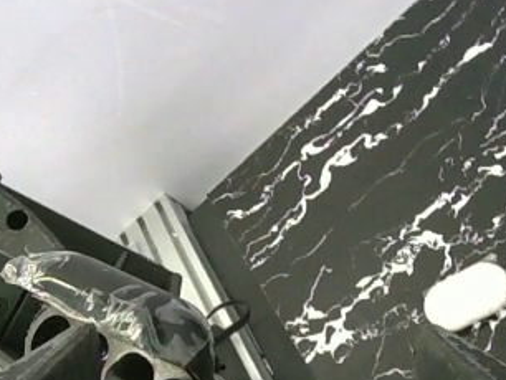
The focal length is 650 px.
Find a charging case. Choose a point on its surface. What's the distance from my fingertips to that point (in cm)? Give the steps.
Where the fingertips would meet: pixel (251, 336), depth ≈ 14.9 cm
Charging case: pixel (468, 296), depth ≈ 48.8 cm
Ahead = object depth - fingertip depth = 48.8 - 14.9 = 33.9 cm
Right of the fingertips ≈ 16.0 cm
Down from the fingertips ≈ 1.5 cm
Distance = √(ahead² + right² + down²) = √(33.9² + 16.0² + 1.5²) = 37.5 cm
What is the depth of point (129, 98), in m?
0.68
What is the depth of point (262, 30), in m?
0.69
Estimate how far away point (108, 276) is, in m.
0.16
